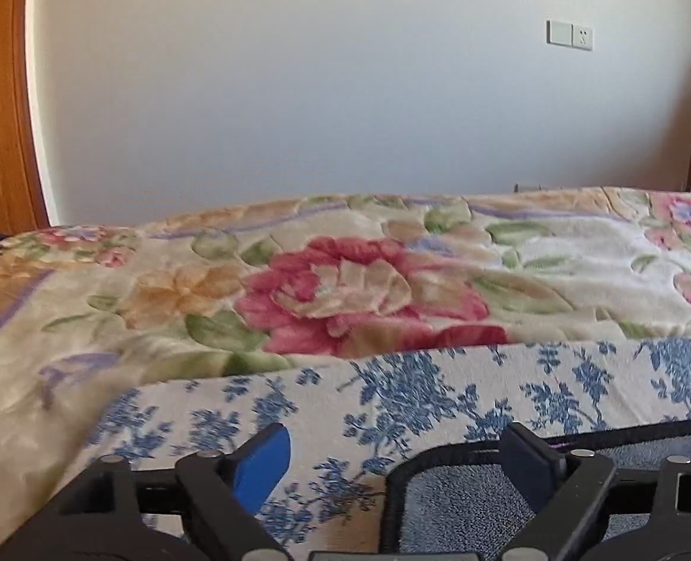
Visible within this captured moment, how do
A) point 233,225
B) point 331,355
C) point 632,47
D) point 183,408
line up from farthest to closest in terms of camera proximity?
point 632,47 → point 233,225 → point 331,355 → point 183,408

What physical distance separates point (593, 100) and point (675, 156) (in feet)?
1.412

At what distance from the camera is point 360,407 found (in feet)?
0.905

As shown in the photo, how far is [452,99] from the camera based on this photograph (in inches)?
51.51

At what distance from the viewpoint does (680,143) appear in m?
1.273

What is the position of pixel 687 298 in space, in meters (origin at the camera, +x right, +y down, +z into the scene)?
(0.390, 0.010, 0.395)

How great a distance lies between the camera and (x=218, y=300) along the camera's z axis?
0.472 m

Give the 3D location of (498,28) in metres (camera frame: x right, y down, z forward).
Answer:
(0.458, -0.831, 1.191)

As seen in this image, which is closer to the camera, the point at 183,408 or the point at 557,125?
the point at 183,408

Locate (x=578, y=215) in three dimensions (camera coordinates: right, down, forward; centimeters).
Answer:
(35.7, -10.9, 61.2)

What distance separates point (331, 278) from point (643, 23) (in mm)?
1533

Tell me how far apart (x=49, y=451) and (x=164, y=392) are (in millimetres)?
112

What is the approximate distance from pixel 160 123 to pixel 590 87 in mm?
1460

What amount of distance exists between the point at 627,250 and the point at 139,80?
1492 mm

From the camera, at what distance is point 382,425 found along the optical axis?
10.11 inches

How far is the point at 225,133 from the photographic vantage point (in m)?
1.378

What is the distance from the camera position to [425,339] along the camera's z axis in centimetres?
36.1

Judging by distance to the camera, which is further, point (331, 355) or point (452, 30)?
point (452, 30)

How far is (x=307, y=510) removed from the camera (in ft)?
0.662

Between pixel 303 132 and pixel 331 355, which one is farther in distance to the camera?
pixel 303 132

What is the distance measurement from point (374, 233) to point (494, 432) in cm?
38.5

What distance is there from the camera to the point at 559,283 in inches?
17.84

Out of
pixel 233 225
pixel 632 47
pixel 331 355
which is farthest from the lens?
pixel 632 47
